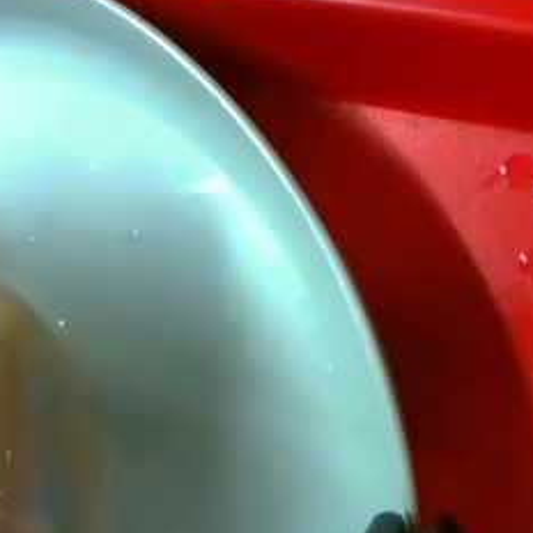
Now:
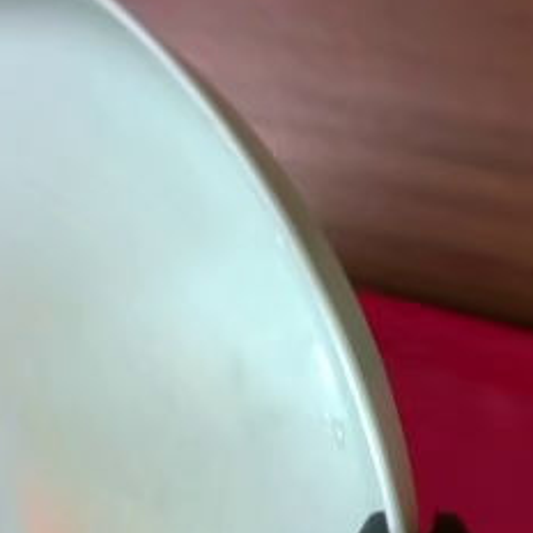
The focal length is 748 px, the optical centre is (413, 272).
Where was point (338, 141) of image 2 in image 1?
out of view
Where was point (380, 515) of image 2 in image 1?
on the gripper
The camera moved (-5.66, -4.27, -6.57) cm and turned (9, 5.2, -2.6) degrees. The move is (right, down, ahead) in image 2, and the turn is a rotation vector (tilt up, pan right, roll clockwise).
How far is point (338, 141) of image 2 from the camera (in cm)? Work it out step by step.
Match in image 1: out of view, so can't triangulate
Depth ≈ 20.8 cm
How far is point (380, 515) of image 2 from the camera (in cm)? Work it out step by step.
Match in image 1: it moves with the camera, so can't triangulate
Depth ≈ 8.8 cm
